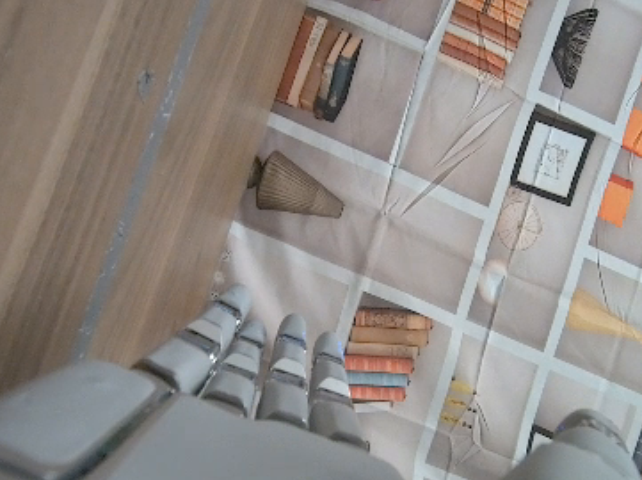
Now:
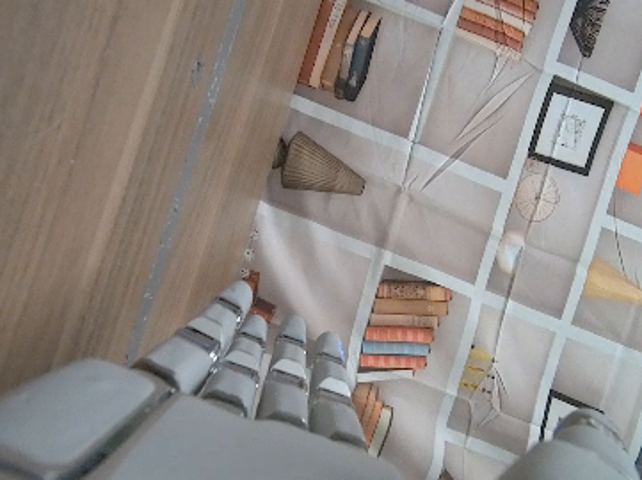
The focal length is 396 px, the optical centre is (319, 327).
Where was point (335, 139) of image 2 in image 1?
[313, 160]
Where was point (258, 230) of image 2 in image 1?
[230, 251]
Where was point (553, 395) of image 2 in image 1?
[537, 430]
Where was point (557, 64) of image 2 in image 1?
[539, 93]
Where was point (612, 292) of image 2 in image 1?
[595, 324]
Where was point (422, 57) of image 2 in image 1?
[404, 81]
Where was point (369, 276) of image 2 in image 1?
[346, 302]
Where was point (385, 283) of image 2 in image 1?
[362, 311]
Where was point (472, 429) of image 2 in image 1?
[452, 465]
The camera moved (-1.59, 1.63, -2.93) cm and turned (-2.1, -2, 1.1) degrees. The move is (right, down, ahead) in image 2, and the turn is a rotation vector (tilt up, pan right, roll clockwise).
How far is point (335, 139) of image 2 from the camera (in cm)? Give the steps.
In image 1: (313, 160)
Lens distortion: small, but non-square pixels can throw off triangulation
Estimated depth ≈ 56.5 cm
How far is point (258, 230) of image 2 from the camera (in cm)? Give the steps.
In image 1: (230, 251)
Lens distortion: small, but non-square pixels can throw off triangulation
Estimated depth ≈ 56.0 cm
